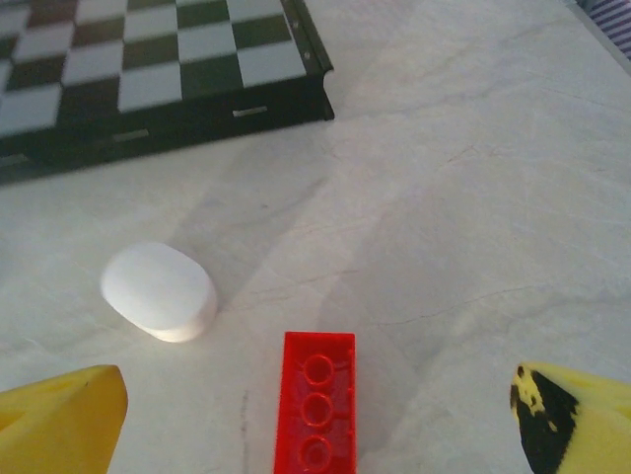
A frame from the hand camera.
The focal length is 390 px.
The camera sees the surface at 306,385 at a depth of seventeen centimetres.
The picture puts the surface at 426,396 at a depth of eighteen centimetres.
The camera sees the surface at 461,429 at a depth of seventeen centimetres.
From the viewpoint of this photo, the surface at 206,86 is twenty-five centimetres away.
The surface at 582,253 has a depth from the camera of twenty-one centimetres.
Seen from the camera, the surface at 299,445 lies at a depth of fifteen centimetres.
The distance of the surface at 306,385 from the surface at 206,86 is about nineteen centimetres.
